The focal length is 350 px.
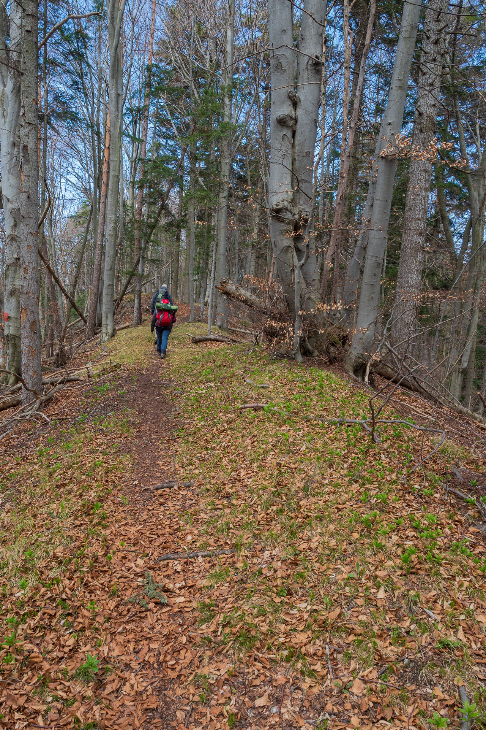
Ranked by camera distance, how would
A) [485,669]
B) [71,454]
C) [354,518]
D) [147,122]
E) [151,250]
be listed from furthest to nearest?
[151,250] > [147,122] > [71,454] > [354,518] > [485,669]

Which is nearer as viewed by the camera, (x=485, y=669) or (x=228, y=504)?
(x=485, y=669)

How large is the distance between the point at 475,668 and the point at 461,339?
11.0 meters

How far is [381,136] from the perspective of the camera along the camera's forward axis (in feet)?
19.5

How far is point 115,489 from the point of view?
468cm

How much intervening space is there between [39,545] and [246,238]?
1987 centimetres

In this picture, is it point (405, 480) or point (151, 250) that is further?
point (151, 250)

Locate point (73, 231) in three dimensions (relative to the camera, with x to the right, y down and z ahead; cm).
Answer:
(-1608, -1265, 3369)

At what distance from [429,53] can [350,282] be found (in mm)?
5027

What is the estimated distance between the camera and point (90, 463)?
5.11 meters

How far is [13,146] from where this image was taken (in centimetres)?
696

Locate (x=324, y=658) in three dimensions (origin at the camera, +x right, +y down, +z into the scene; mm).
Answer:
(597, 2148, 2596)

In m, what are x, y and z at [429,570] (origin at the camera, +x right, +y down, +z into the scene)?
(1.61, 1.76, 3.05)

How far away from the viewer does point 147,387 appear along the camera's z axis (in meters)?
8.08

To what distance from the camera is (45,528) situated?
155 inches

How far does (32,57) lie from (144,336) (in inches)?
334

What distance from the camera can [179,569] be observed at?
3.56 m

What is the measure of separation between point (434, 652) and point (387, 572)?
63cm

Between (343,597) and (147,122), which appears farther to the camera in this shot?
(147,122)

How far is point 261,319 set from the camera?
8.16 meters

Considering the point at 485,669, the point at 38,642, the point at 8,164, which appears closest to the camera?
the point at 485,669

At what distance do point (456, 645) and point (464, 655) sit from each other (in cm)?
7

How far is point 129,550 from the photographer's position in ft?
12.3
